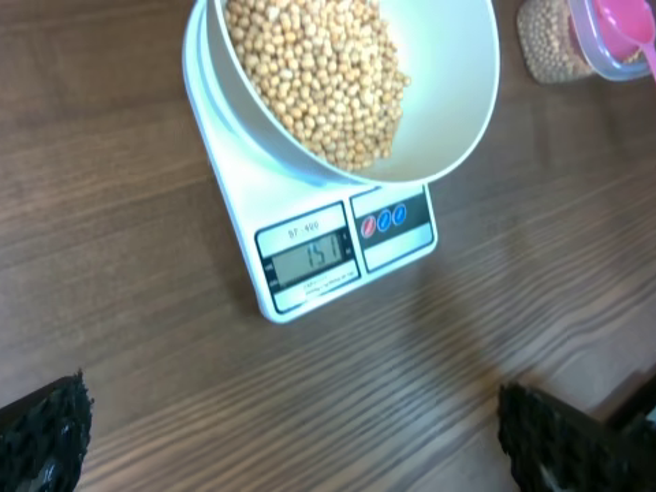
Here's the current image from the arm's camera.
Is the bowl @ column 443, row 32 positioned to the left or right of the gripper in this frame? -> Right
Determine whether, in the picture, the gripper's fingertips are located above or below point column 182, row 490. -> Above
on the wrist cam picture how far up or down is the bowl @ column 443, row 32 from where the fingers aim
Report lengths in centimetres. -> Up by 7.2 centimetres
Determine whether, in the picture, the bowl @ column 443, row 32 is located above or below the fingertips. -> Above
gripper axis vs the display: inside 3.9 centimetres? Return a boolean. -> False
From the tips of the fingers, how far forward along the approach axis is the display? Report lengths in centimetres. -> Approximately 18.6 centimetres
